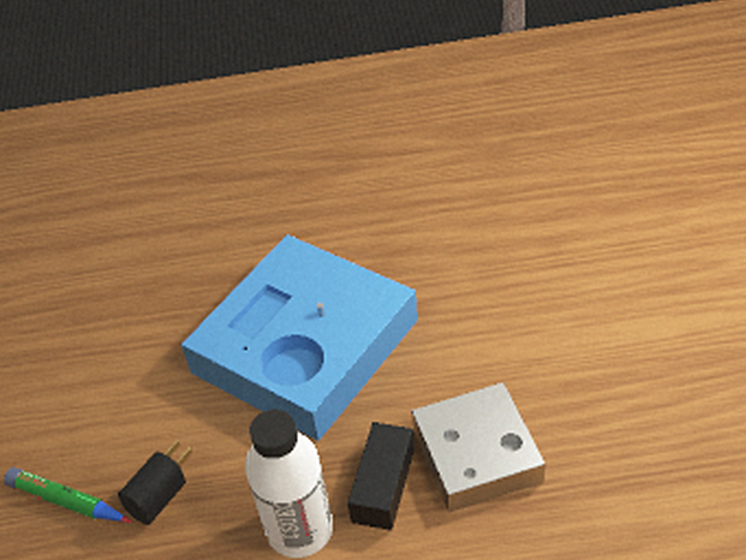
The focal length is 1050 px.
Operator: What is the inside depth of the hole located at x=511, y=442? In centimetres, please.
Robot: 1.0 cm.
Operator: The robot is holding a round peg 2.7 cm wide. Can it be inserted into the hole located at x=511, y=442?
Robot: No.
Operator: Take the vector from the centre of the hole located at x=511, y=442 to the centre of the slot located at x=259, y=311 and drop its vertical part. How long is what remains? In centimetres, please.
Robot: 23.6 cm.
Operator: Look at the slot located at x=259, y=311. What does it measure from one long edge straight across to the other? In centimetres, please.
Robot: 2.8 cm.
